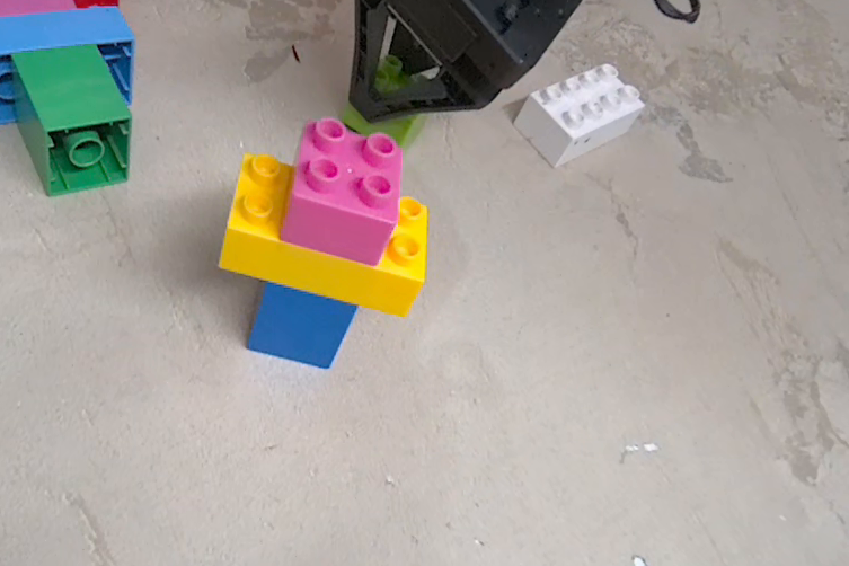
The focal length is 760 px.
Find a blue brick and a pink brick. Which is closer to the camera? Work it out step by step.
Blue brick: pixel (306, 324), depth ≈ 25.7 cm
Pink brick: pixel (343, 205), depth ≈ 21.4 cm
Comparison: 21.4 < 25.7
Answer: pink brick
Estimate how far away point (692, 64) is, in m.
0.464
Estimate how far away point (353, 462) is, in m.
0.258
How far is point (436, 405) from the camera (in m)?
0.280
